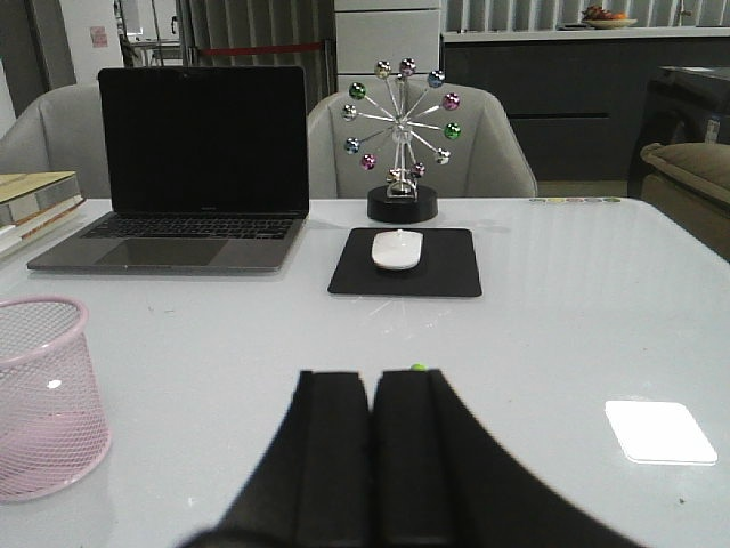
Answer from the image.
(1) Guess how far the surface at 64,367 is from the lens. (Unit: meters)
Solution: About 0.337 meters.
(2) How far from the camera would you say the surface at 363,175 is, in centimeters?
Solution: Roughly 107.4 centimeters from the viewpoint.
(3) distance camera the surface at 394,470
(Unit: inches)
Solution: Looks like 3.5 inches.
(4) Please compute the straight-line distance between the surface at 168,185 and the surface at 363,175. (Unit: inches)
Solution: Just about 15.0 inches.
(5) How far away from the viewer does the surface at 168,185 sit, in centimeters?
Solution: The surface at 168,185 sits about 83.3 centimeters away.
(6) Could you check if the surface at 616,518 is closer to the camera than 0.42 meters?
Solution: Yes.
